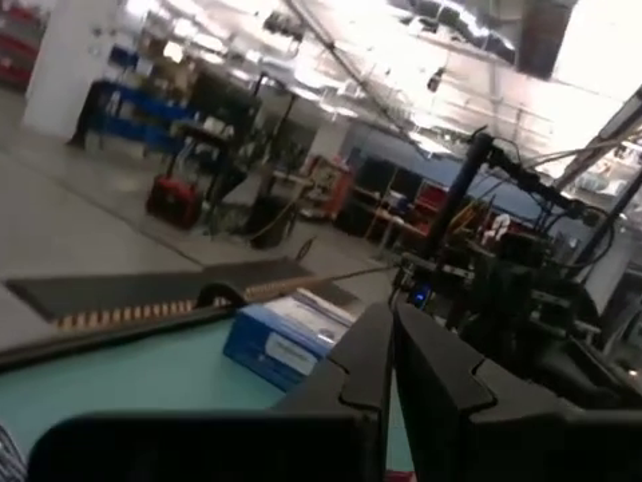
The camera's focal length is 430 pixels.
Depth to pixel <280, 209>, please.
approximately 442.0 centimetres
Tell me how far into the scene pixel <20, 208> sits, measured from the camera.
approximately 296.8 centimetres
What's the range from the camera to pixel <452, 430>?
approximately 6.3 centimetres
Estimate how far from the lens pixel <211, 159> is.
approximately 431.8 centimetres
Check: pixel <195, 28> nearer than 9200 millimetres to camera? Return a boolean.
true
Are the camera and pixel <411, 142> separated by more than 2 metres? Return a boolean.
true
